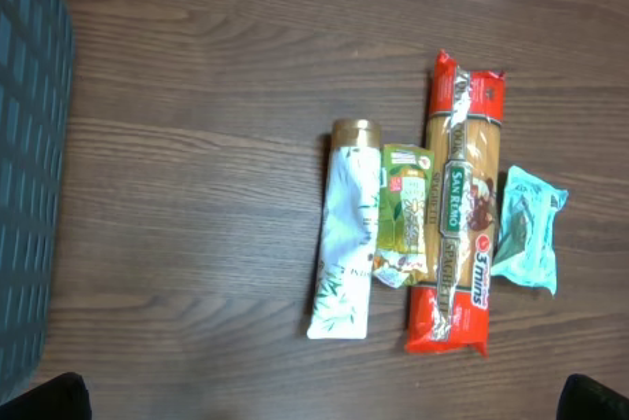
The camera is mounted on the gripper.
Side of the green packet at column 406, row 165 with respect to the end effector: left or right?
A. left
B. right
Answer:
B
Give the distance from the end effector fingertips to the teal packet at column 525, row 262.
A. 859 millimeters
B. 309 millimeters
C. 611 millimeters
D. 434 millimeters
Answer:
D
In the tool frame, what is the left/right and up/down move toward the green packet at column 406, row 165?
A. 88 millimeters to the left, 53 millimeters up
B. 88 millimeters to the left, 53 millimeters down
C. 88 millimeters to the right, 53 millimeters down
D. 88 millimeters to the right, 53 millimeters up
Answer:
C
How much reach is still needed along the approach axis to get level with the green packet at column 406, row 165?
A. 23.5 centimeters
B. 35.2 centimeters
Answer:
B
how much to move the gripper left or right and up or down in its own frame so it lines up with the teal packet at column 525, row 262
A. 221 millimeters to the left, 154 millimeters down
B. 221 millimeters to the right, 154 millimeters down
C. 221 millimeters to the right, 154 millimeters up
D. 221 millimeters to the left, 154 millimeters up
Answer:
B
